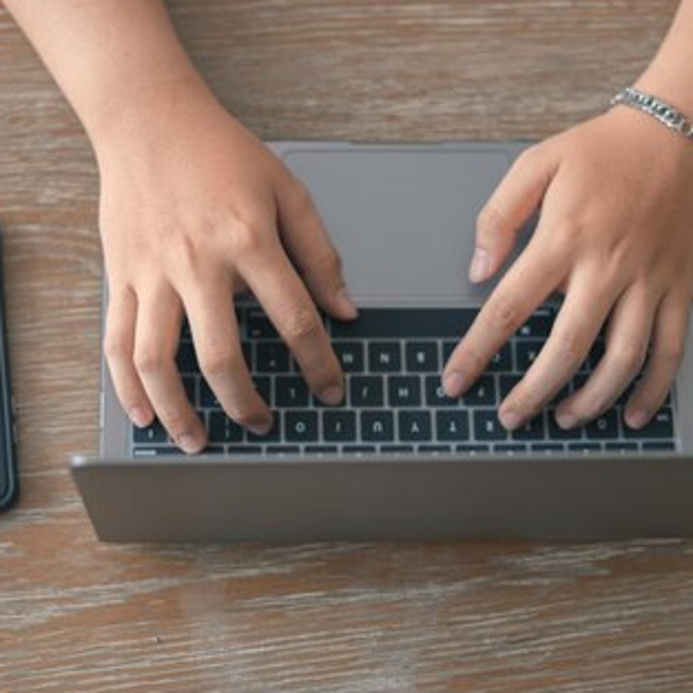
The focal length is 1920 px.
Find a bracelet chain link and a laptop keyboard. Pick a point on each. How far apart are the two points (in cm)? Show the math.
Bracelet chain link: at (680, 125), depth ≈ 97.7 cm
Laptop keyboard: at (399, 397), depth ≈ 92.6 cm
Difference across the image ≈ 19.9 cm
Depth difference = 97.7 − 92.6 = 5.1 cm
Straight-line distance = √(difference across the image² + depth difference²) = √(19.9² + 5.1²) = 20.5 cm
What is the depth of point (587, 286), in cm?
93.7
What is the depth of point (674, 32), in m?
0.995
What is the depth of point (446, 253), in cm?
95.8
